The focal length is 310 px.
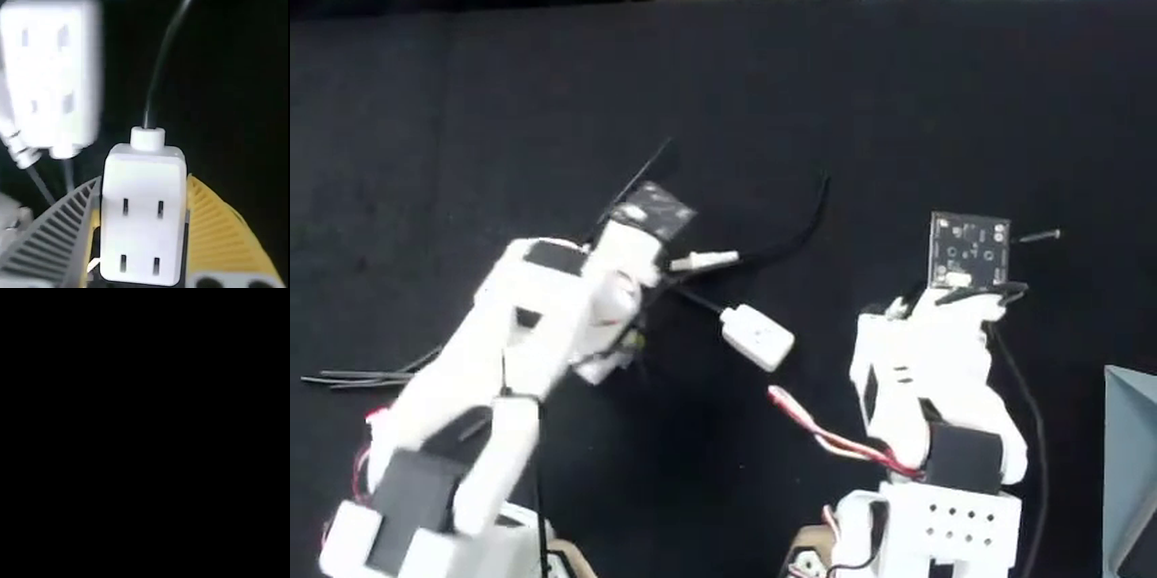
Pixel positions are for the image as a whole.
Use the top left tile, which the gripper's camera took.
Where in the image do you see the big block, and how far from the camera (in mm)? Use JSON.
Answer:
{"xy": [49, 69], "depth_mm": 105}

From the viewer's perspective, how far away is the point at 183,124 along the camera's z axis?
0.13 m

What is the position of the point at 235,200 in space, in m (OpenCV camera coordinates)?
(0.042, 0.026, 0.145)

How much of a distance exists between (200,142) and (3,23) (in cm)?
8.9

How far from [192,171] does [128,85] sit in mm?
49

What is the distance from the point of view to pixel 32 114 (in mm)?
114

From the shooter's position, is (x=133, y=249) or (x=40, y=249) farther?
(x=133, y=249)

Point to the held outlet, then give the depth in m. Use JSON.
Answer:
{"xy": [143, 214], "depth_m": 0.108}

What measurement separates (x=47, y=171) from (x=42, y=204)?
1.9 cm

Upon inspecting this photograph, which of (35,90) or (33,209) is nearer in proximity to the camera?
(35,90)

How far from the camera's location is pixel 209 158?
13.8cm

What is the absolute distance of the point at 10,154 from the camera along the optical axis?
0.450 feet

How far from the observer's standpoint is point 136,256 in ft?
0.36

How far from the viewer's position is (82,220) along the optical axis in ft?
0.33

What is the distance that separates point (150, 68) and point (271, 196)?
80 millimetres

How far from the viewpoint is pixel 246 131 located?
133mm

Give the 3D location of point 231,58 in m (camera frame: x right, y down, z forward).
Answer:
(0.035, -0.034, 0.122)

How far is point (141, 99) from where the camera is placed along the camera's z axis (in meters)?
0.13

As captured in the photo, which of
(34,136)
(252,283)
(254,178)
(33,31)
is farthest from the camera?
(254,178)
